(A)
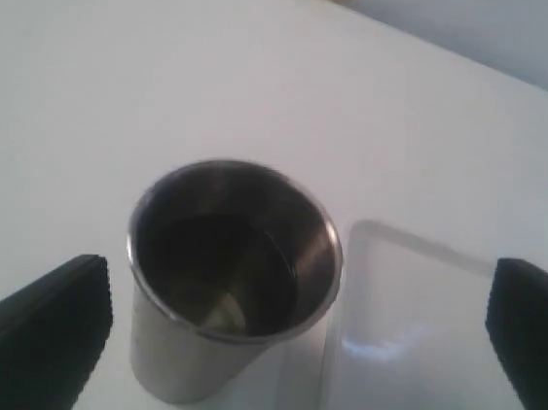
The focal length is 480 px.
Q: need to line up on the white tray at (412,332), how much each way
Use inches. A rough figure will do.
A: right: 3 inches / down: 6 inches
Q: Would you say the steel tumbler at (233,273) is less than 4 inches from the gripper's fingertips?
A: nope
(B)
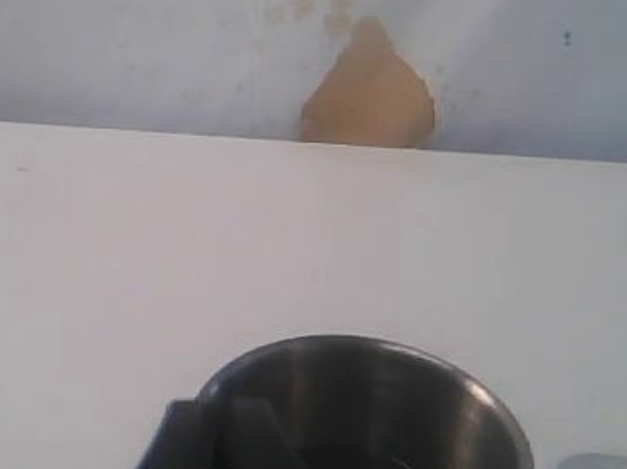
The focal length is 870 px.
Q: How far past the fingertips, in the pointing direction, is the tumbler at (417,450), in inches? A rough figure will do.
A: 5 inches
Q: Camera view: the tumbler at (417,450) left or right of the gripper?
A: right
